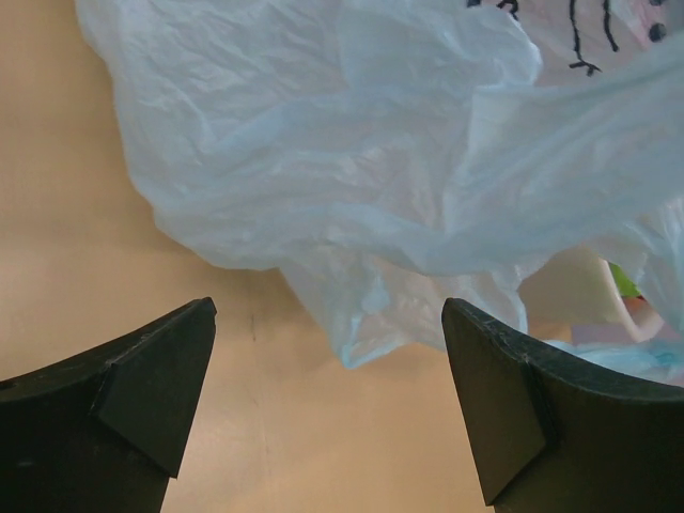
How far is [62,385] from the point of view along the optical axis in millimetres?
76

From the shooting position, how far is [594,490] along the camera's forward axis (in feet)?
0.221

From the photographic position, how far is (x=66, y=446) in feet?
0.236

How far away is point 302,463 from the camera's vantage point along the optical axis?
11.37 inches

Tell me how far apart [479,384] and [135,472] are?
3.52 inches

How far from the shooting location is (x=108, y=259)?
0.224 m

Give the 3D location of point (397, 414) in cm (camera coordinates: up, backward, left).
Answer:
(-13.2, -36.3, -4.5)

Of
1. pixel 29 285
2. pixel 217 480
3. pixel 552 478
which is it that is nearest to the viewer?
pixel 552 478

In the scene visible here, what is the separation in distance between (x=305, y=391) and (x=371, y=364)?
7.2 centimetres

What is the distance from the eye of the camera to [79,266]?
8.41 inches

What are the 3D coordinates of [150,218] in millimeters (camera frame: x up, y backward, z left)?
(26, -243, 114)

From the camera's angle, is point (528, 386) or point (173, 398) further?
point (173, 398)

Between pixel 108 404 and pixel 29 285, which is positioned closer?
pixel 108 404

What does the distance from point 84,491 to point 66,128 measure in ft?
0.676

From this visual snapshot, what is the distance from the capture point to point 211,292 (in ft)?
0.861

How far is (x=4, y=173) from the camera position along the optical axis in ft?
0.649

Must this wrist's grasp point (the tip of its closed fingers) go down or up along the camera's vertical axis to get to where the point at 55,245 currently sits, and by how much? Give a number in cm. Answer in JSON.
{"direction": "up", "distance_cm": 2.5}

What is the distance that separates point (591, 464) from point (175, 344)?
102 mm

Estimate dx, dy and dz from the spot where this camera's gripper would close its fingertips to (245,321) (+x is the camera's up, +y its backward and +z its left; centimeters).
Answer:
(-2.2, -12.6, 6.0)

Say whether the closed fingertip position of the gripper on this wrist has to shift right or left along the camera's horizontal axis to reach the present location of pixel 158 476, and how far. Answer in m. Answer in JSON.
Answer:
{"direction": "left", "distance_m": 0.042}

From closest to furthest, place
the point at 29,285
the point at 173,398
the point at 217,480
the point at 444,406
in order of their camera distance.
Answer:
the point at 173,398
the point at 29,285
the point at 217,480
the point at 444,406

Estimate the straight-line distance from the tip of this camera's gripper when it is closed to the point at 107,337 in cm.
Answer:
13.9

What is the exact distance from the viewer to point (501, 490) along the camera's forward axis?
0.329 ft

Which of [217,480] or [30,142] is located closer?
[30,142]

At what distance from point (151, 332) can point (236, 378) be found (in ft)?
0.542

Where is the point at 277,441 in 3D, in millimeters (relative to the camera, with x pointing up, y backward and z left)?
(-120, -278, 45)

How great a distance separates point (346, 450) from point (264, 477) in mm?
74
